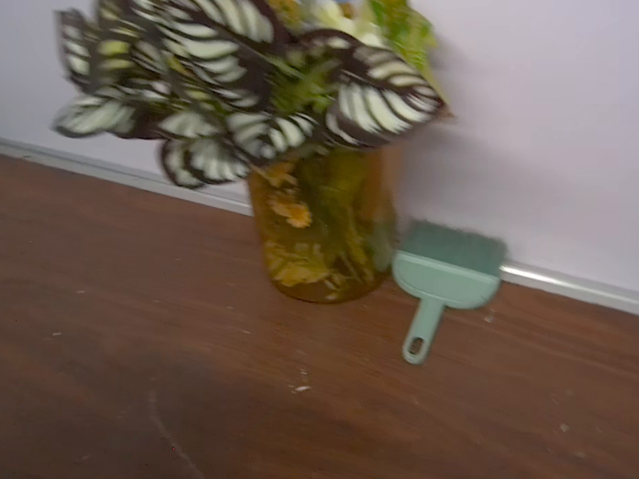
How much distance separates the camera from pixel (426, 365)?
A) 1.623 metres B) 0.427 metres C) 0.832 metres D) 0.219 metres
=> B)
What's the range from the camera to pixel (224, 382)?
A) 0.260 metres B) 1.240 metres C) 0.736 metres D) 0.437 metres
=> D)
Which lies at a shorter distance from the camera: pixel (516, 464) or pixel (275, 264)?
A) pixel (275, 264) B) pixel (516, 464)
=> B)
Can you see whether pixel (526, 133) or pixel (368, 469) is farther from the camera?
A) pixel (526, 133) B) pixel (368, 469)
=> A)
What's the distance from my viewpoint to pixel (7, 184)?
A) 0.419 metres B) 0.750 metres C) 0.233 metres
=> B)
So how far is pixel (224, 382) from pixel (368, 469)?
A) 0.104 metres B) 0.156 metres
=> B)
